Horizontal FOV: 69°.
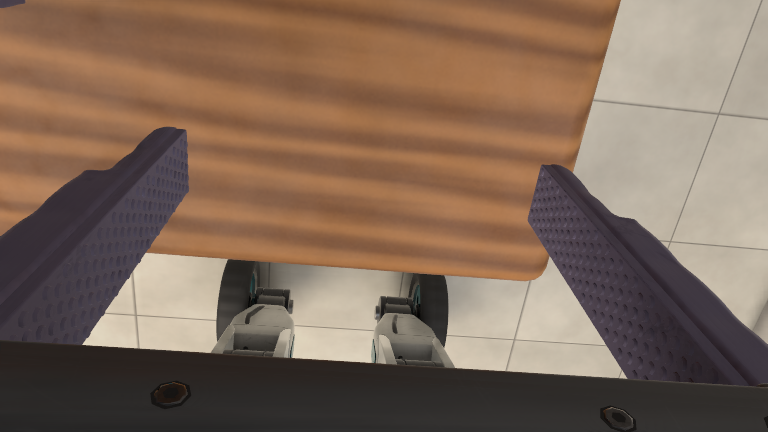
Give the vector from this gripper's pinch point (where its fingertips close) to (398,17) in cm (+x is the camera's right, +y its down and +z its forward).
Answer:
(1.3, -7.4, 4.2)

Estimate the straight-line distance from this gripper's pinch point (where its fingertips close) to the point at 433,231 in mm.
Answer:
98

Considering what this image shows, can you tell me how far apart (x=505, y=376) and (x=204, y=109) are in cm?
22.2

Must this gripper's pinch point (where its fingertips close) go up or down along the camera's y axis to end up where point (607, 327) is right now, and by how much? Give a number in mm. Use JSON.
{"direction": "down", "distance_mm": 44}

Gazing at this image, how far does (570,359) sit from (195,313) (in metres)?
0.924

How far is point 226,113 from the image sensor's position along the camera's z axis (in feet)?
0.867

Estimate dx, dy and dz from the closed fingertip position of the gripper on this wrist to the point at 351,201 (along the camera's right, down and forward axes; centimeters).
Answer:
(-1.0, 0.7, 7.9)

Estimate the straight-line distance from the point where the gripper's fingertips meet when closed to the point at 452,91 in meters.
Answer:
0.083

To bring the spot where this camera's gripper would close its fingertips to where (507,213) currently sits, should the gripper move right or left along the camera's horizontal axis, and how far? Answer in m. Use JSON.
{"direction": "right", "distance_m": 0.072}

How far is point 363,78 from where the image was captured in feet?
0.854

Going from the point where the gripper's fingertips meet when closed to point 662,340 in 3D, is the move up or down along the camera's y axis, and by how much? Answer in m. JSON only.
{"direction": "down", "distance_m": 0.042}

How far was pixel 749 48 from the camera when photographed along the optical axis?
1091mm

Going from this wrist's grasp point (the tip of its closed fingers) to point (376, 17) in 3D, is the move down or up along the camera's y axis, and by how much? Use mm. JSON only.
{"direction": "up", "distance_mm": 74}

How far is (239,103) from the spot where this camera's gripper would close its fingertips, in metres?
0.091

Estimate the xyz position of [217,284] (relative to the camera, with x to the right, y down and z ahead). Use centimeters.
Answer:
(-37.6, 15.5, 125.8)

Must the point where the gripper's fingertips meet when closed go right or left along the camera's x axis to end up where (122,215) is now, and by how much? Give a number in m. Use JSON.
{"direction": "left", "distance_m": 0.060}

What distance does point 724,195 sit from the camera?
48.32 inches

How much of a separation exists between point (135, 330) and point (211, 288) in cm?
21.9

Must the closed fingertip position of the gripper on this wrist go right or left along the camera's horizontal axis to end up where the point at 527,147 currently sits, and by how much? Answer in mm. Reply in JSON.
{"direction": "right", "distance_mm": 79}

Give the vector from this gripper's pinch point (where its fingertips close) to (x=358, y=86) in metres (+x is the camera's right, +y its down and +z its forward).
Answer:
(-0.005, -0.046, 0.054)
